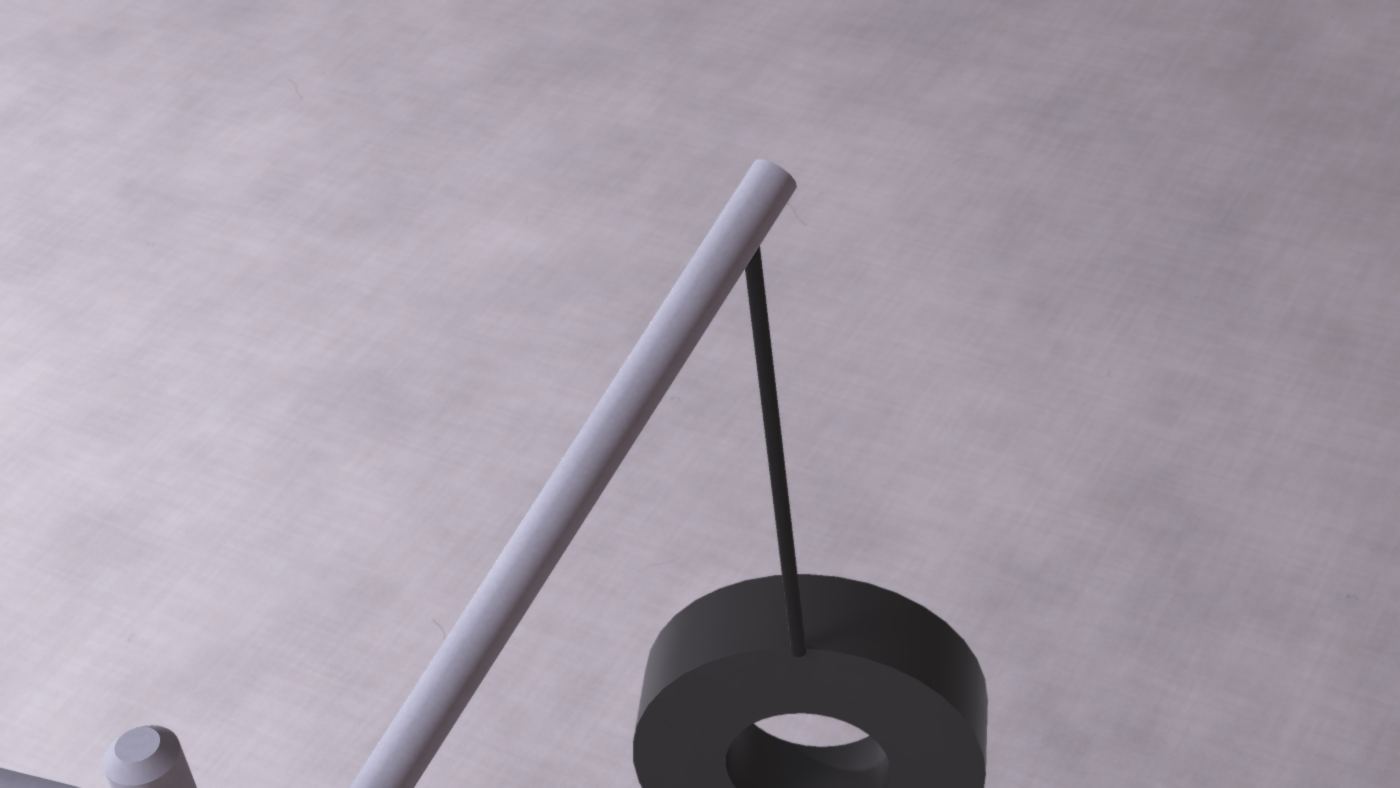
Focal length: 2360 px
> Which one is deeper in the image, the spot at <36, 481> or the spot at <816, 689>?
Of the spot at <816, 689> and the spot at <36, 481>, the one farther from the camera is the spot at <36, 481>.
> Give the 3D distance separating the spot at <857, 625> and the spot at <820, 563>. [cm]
Measured in 3D, the distance from the spot at <857, 625> to the spot at <820, 563> is 34.6 cm.
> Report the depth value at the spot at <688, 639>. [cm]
Looking through the camera, the spot at <688, 639> is about 44.8 cm away.
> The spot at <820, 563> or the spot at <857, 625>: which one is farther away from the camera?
Depth comparison of the spot at <820, 563> and the spot at <857, 625>: the farther is the spot at <820, 563>.
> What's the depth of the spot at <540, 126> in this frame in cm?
The image puts the spot at <540, 126> at a depth of 99.7 cm.
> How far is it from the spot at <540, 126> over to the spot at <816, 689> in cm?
The spot at <816, 689> lies at a distance from the spot at <540, 126> of about 58.9 cm.
